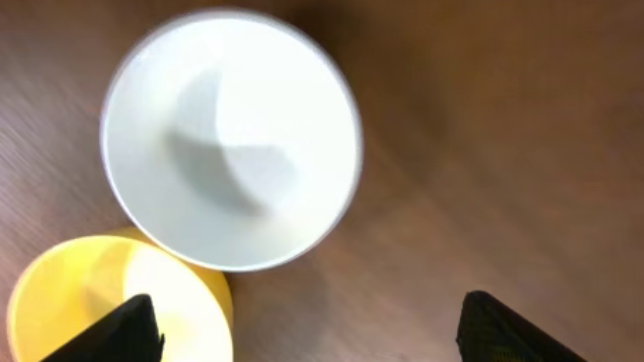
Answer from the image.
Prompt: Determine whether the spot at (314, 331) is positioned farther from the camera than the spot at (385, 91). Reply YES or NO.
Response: YES

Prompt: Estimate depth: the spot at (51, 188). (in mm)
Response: Measured from the camera, the spot at (51, 188) is 272 millimeters away.

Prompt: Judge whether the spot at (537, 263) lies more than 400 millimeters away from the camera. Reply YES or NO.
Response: NO

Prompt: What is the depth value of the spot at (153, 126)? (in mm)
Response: From where the picture was taken, the spot at (153, 126) is about 240 millimeters away.

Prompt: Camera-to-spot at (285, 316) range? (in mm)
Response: Along the camera's viewing axis, the spot at (285, 316) is 280 millimeters out.

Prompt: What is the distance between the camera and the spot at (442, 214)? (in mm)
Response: The camera sees the spot at (442, 214) at a depth of 256 millimeters.

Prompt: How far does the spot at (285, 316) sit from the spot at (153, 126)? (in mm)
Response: The segment joining the spot at (153, 126) and the spot at (285, 316) has a length of 134 millimeters.

